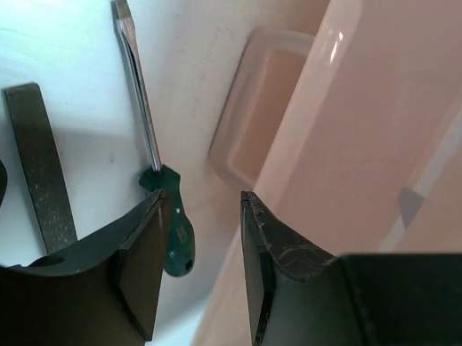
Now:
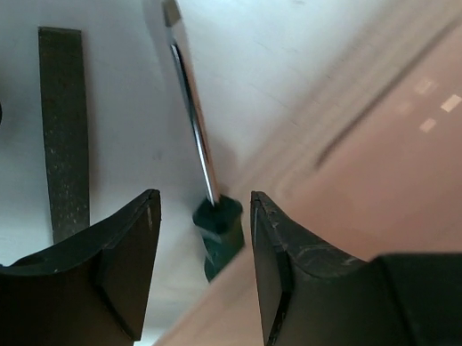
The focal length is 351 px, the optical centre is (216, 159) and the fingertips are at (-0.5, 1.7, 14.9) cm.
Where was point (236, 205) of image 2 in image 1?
[175, 174]
